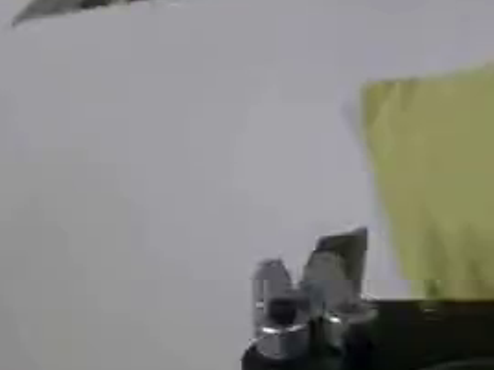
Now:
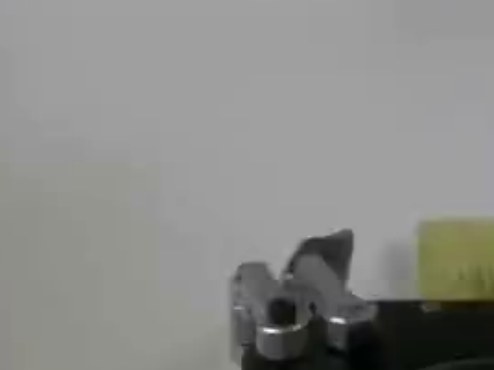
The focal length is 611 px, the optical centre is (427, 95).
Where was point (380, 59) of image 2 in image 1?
[341, 61]
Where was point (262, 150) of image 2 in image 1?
[253, 159]
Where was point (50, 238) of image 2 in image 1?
[91, 263]
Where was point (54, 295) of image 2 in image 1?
[107, 306]
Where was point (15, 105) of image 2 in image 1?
[28, 158]
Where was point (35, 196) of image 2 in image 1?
[68, 231]
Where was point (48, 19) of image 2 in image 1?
[34, 74]
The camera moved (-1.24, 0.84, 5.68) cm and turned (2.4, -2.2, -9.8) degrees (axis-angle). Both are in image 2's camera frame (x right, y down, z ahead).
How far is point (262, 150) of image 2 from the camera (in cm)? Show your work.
In image 1: (253, 159)
Lens distortion: small
With the camera's turn undone = (253, 159) rotated by (-2.4, 2.2, 9.8) degrees = (267, 156)
Shift in y = 156 − 150 = 6 px, too small to triangulate
Depth ≈ 33.1 cm
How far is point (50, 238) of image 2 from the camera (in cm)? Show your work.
In image 1: (91, 263)
Lens distortion: small
With the camera's turn undone = (91, 263) rotated by (-2.4, 2.2, 9.8) degrees = (92, 230)
Shift in x = 92 − 50 = 42 px
Pixels from centre = 92 − 427 = -335 px
Depth = (focal length × move right − pixels from centre × move ahead) ÷ shift = (611 × (-1.24) − (-335) × 5.68) ÷ 42 = (-757.64 − (-1902.8)) ÷ 42 = 1145.16 ÷ 42 = 27.3 cm
